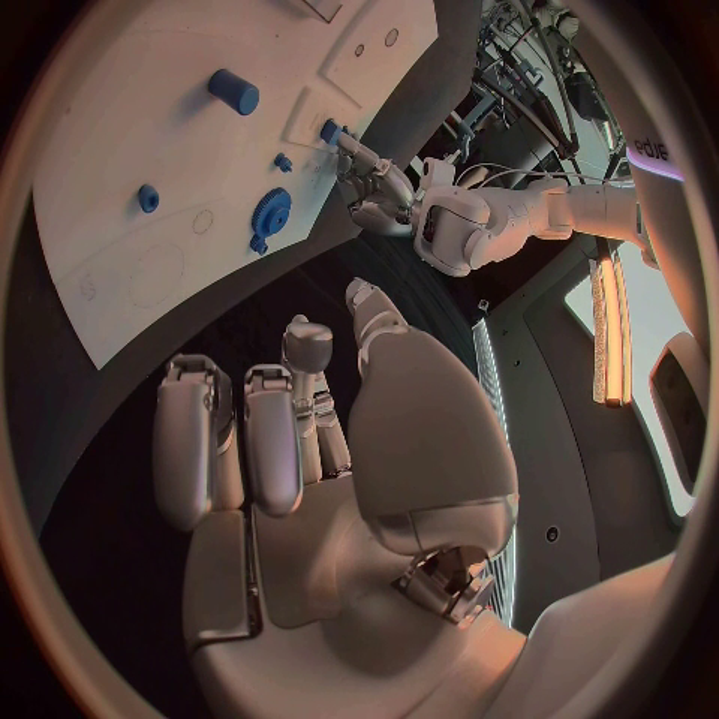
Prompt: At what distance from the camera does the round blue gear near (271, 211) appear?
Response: 8.4 in

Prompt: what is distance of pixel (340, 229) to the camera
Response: 21.4 in

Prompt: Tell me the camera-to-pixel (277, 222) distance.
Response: 9.2 in

